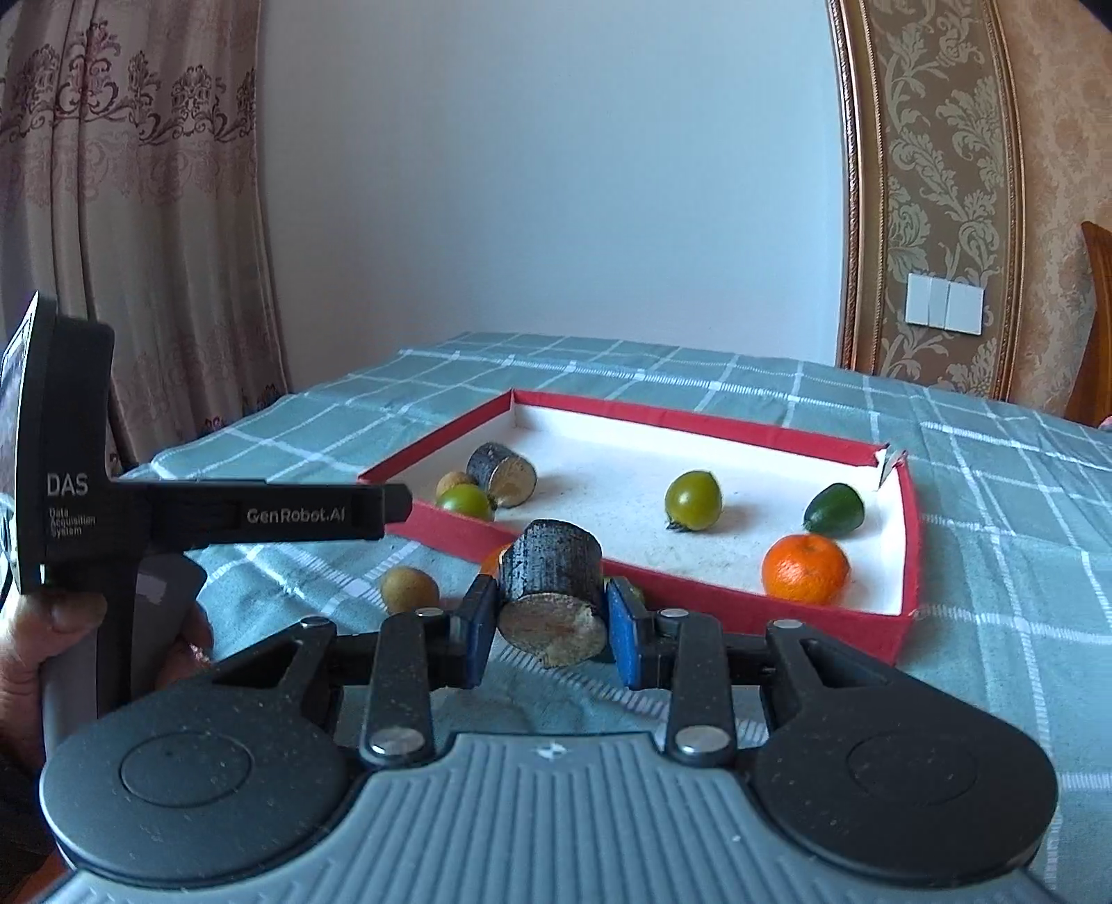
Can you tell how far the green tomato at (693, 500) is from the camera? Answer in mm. about 289 millimetres
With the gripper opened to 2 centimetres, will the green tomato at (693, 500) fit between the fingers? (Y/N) N
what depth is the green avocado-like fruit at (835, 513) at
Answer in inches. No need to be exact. about 11 inches
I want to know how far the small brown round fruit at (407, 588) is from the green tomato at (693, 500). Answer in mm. about 163 millimetres
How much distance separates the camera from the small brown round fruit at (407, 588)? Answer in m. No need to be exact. about 0.24 metres
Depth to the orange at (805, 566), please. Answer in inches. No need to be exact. about 9 inches
